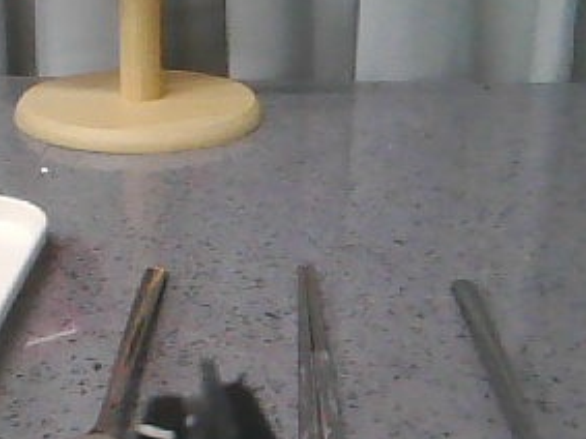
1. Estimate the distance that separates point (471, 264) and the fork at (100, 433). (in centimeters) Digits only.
19.0
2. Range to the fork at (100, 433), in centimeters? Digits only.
29.9
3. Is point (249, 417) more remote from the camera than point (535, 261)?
no
